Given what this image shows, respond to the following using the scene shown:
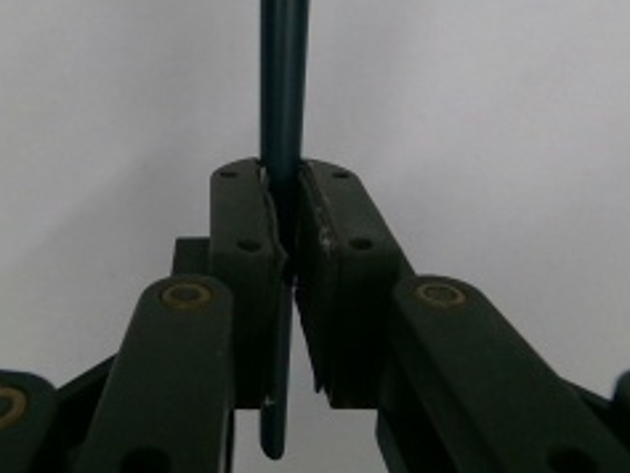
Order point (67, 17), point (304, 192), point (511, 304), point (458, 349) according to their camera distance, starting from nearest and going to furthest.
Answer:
point (458, 349) < point (304, 192) < point (67, 17) < point (511, 304)

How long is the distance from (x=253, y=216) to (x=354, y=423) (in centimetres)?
8.4

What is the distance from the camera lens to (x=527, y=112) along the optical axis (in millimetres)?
145

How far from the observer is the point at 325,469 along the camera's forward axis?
0.496ft

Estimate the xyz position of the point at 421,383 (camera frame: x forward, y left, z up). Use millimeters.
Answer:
(68, -12, -17)

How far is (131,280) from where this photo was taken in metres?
0.140

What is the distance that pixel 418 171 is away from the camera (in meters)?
0.144

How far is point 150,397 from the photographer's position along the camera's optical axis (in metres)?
0.056

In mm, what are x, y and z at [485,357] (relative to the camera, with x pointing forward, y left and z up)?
(67, -18, -13)

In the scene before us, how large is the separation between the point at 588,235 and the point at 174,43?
112 mm

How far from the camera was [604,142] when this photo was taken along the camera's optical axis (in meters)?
0.148

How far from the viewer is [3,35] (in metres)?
0.129

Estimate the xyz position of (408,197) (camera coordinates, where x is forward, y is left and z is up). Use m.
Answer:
(0.145, -0.022, 0.010)

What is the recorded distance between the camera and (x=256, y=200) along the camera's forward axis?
8.9 cm

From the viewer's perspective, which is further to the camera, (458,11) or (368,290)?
(458,11)

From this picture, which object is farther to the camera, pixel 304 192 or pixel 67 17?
pixel 67 17

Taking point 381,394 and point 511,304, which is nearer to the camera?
point 381,394

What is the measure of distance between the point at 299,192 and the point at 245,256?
2.3 centimetres

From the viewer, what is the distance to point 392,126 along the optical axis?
5.59 inches

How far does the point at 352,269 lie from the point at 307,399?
7.9cm

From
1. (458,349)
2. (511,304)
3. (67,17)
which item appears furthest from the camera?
(511,304)

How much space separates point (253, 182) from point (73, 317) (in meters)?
0.073

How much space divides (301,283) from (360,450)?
74mm
